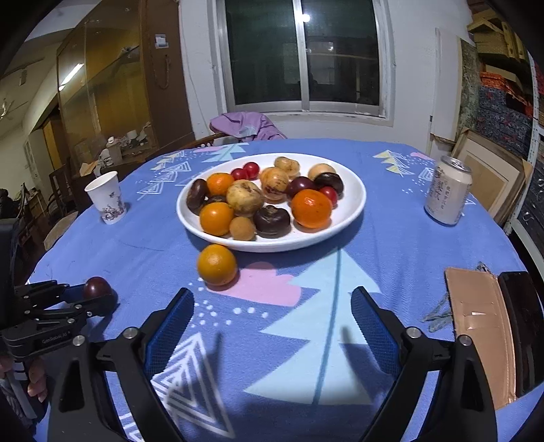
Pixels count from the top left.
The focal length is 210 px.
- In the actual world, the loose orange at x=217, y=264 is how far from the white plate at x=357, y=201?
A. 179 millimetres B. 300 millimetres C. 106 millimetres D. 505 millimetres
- A. 179 millimetres
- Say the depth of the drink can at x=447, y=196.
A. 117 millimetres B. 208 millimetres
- B. 208 millimetres
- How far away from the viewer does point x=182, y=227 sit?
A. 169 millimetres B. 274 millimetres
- B. 274 millimetres
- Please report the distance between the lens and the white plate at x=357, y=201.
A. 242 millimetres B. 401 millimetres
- A. 242 millimetres
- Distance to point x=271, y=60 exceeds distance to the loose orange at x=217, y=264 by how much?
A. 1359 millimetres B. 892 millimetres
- B. 892 millimetres
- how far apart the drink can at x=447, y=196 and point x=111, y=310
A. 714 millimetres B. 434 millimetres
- B. 434 millimetres
